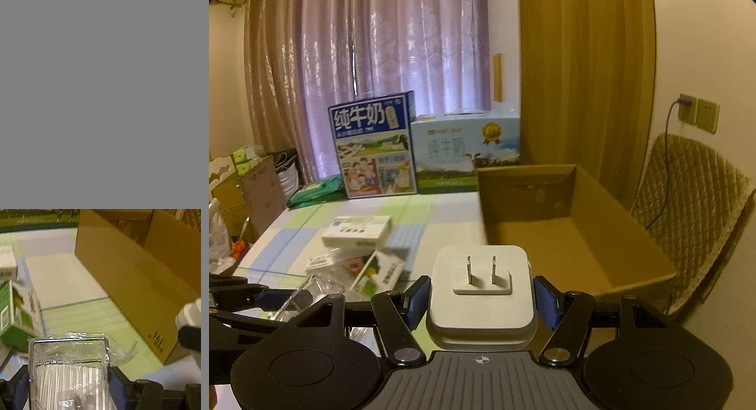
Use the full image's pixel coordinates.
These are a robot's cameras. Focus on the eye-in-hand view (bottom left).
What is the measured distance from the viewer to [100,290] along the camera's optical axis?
0.459 meters

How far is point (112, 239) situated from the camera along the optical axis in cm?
39.2

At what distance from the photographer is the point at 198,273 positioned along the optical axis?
494mm

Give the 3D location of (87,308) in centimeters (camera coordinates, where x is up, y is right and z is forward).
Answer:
(0.2, -2.2, 41.5)

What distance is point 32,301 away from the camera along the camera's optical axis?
34.9cm

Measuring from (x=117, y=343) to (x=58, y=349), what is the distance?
0.711 feet

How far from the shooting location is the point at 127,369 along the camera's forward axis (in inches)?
12.87

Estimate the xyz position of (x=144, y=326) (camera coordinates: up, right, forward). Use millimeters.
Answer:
(-26, 69, 368)

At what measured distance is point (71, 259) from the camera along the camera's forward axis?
52.8 centimetres

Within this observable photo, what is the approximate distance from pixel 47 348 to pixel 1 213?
519 millimetres

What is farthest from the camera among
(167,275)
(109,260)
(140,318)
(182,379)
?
(109,260)

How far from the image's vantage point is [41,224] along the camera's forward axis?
2.007ft

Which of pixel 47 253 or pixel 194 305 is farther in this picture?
pixel 47 253

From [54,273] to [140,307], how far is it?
0.668 feet

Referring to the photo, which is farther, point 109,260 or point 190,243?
point 190,243

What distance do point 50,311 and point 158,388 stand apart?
31.8 cm

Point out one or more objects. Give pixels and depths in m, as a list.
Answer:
- green carton (18, 317): 0.288 m
- box (162, 269): 0.305 m

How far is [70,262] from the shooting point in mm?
515
